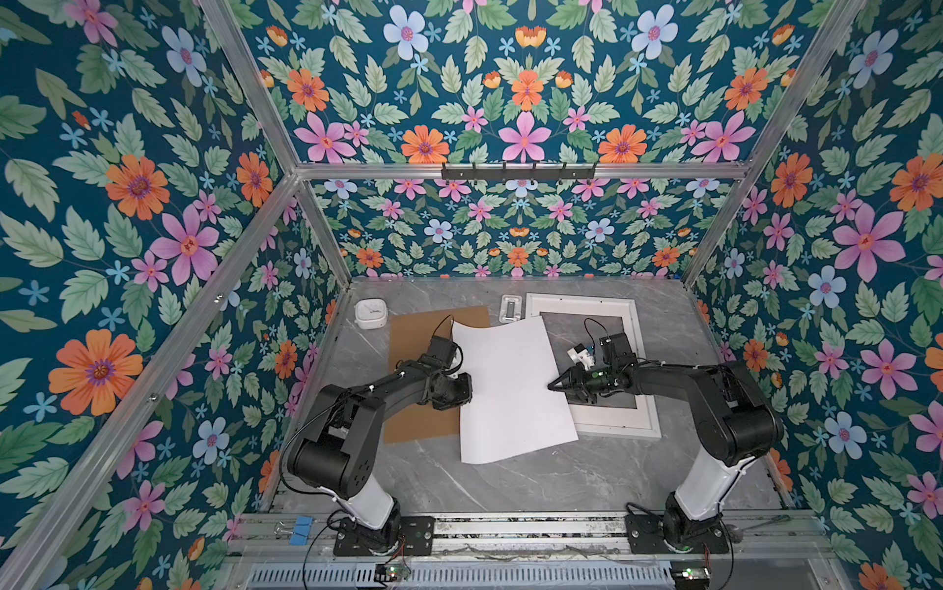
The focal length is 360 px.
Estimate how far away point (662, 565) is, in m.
0.72
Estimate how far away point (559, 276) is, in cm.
125.1
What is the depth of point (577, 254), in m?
1.18
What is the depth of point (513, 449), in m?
0.84
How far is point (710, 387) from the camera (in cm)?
52.3
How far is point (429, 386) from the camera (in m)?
0.68
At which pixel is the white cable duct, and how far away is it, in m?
(652, 574), 0.711 m
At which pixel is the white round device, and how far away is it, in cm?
(369, 313), 109.4 cm
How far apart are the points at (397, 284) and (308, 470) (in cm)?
81.4
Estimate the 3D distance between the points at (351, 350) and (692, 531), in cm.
92.1
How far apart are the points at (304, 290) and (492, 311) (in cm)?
55.3
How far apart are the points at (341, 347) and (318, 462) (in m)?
0.65
